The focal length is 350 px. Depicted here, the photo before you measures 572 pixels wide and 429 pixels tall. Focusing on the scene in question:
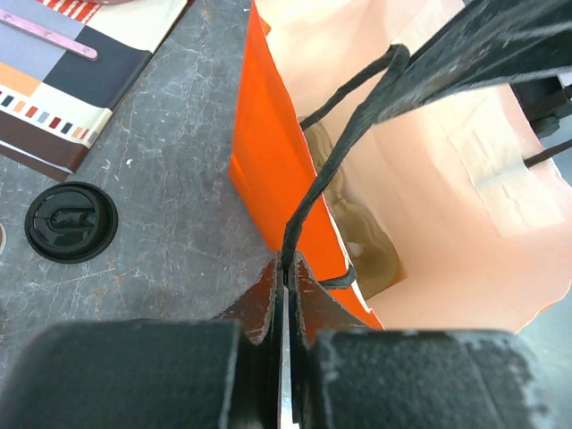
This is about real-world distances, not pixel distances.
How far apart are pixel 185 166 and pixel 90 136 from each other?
107mm

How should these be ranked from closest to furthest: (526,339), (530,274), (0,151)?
(530,274), (0,151), (526,339)

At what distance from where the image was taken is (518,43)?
3.84 inches

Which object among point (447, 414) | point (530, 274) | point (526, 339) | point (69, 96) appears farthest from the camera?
point (526, 339)

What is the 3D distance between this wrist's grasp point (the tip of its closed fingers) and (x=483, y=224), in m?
0.149

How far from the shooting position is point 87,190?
37.0 cm

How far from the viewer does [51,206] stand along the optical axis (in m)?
0.363

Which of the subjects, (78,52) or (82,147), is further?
(78,52)

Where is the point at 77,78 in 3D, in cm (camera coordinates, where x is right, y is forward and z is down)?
(-25.5, 41.4, -16.4)

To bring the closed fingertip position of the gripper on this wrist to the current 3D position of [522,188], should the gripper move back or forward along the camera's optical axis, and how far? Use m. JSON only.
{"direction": "forward", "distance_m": 0.053}

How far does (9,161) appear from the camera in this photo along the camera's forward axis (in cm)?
38.0

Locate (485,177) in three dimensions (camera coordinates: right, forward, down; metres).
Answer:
(0.121, 0.216, -0.024)

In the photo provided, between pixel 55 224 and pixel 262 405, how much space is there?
383 millimetres

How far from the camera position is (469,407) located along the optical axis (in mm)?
29

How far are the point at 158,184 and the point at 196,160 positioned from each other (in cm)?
5.2

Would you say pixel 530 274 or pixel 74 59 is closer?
pixel 530 274

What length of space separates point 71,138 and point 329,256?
1.190 feet

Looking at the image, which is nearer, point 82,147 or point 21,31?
point 82,147

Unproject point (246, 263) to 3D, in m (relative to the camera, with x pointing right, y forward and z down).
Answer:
(-0.052, 0.404, 0.055)

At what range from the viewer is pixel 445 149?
9.21 inches

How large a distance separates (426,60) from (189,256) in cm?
34.8

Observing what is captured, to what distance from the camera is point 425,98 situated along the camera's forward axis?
0.106 meters

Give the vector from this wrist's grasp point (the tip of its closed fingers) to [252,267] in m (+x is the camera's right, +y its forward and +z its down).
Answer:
(-0.043, 0.255, 0.041)

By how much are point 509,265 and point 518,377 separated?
216 millimetres

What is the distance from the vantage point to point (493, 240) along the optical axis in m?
0.224

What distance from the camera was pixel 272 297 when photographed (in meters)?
0.096

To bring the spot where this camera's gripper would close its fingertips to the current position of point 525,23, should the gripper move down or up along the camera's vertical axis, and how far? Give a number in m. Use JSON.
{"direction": "up", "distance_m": 0.067}
